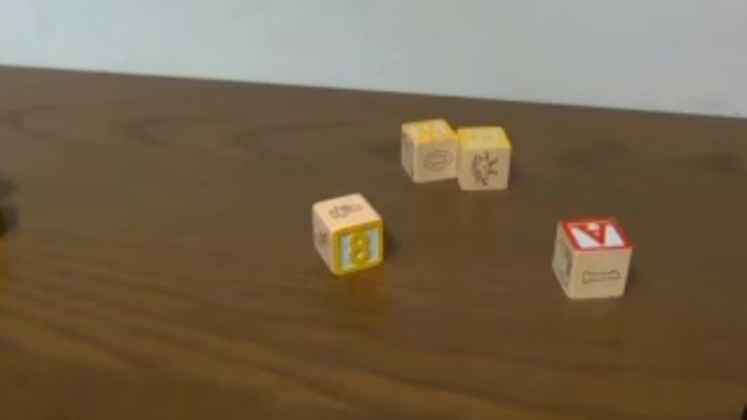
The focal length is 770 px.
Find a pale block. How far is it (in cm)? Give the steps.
Position in the image: (431, 139)
Edges: (431, 120), (431, 179)
Apparent size = 179 - 120 = 59 px
Physical size ≈ 3.8 cm
Depth = focal length * physical size / apparent size = 770 * 3.8 / 59 = 49.6 cm
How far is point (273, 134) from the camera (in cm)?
56.4
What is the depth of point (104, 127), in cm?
58.9
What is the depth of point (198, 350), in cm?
36.5
